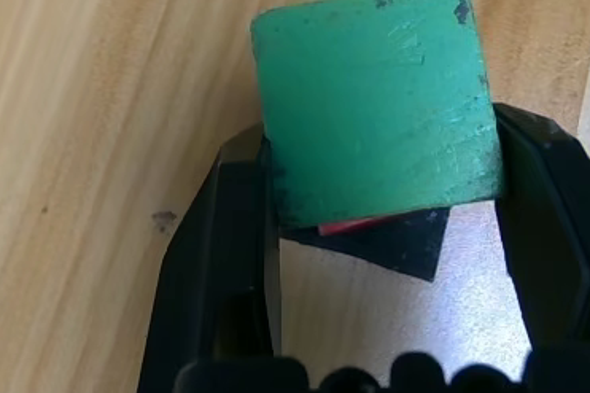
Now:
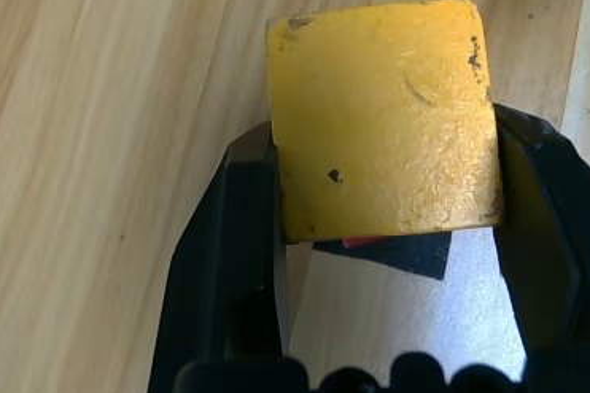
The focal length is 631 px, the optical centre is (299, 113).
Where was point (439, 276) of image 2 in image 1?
[429, 275]
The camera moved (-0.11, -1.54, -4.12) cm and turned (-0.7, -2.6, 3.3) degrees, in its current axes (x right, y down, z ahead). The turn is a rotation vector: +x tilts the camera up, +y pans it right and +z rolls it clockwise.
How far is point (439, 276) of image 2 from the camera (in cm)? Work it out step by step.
In image 1: (429, 275)
Lens distortion: small
Corrected for the turn = (429, 275) rotated by (0.7, 2.6, -3.3) degrees = (468, 260)
Disparity in x = 468 - 439 = 29 px
Pixels from centre = 468 - 299 = 169 px
Depth = (focal length * move right - pixels from centre * move ahead) / disparity = (631 * (-0.11) - 169 * (-4.12)) / 29 = (-69.41 - (-696.28)) / 29 = 626.87 / 29 = 21.6 cm
